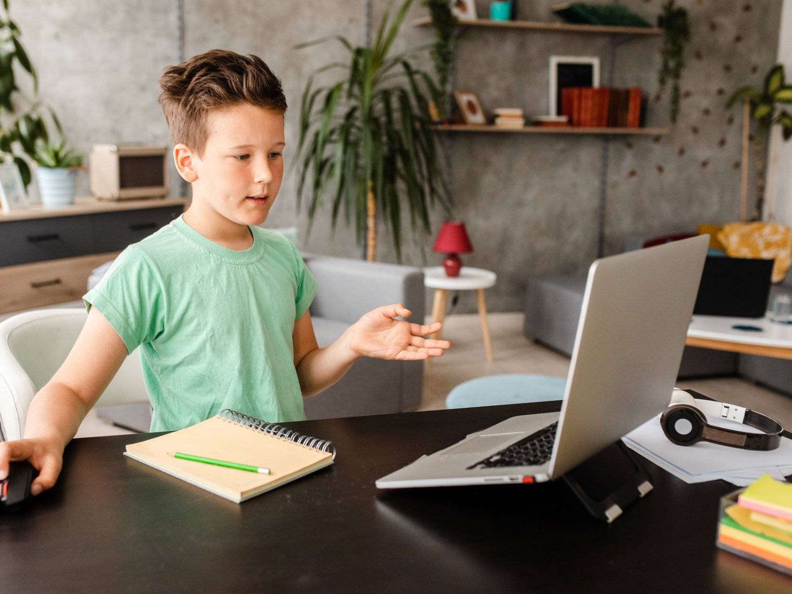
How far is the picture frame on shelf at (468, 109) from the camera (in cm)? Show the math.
Edge pixels: (464, 91), (477, 124)
True size ≈ 21.6 cm
Size in the image = √((477 − 464)² + (124 − 91)²) = 35 px
Focal length ≈ 810 px
Distance = focal length × true size ÷ size in the image = 810 × 21.6 ÷ 35 = 499.9 cm
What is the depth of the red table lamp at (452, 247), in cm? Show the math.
Edge pixels: (452, 220), (452, 277)
True size ≈ 29.8 cm
Size in the image = 277 − 220 = 57 px
Distance = focal length × true size ÷ size in the image = 810 × 29.8 ÷ 57 = 423.5 cm
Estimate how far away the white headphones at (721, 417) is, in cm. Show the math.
Edge pixels: (662, 413), (779, 446)
True size ≈ 16.7 cm
Size in the image = √((779 − 662)² + (446 − 413)²) = 122 px
Distance = focal length × true size ÷ size in the image = 810 × 16.7 ÷ 122 = 110.9 cm
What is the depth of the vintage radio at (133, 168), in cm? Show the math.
Edge pixels: (89, 171), (167, 171)
True size ≈ 38.8 cm
Size in the image = 167 − 89 = 78 px
Distance = focal length × true size ÷ size in the image = 810 × 38.8 ÷ 78 = 402.9 cm
